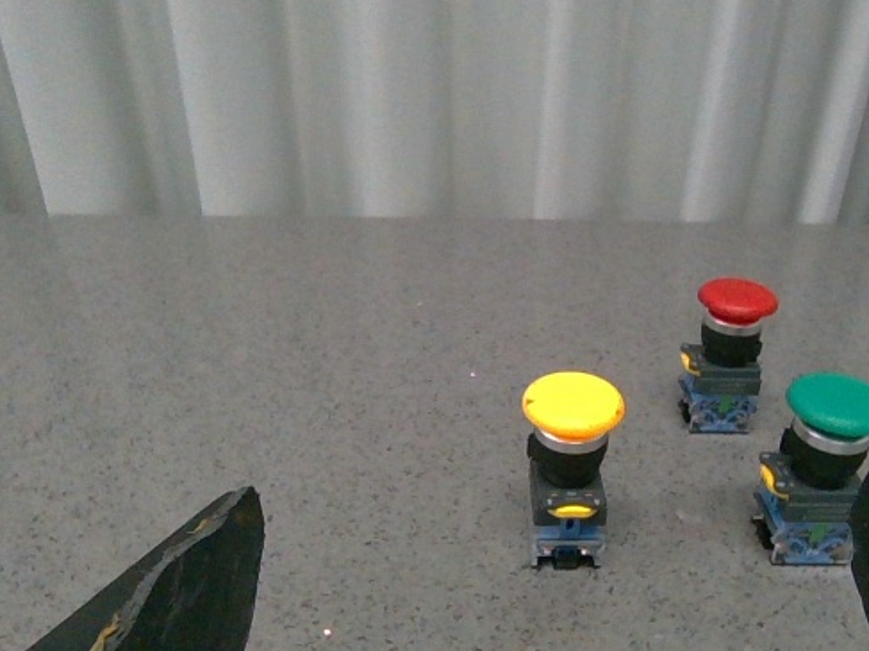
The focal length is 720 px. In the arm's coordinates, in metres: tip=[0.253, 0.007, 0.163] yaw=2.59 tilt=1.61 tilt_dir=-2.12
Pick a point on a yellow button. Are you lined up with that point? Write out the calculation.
Yellow button: pixel (570, 461)
Where the gripper would land, going straight down: below the picture
Error right in the picture ≈ 0.026 m
Error up in the picture ≈ 0.133 m
Picture right, in the arm's axes = (cos(yaw), sin(yaw)) = (cos(2.59), sin(2.59)) = (-0.852, 0.524)
Picture up, in the arm's axes = (-sin(yaw), cos(yaw)) = (-0.524, -0.852)
Move = error right × picture right + error up × picture up = 0.026 × (-0.852, 0.524) + 0.133 × (-0.524, -0.852) = (-0.092, -0.100) m
Target = tip + move = (0.253, 0.007) + (-0.092, -0.100) = (0.161, -0.093) m
Distance to move = √((-0.092)² + (-0.100)²) = 0.136 m
Lined up (within 0.02 m)? 0.136 ≥ 0.02, so no
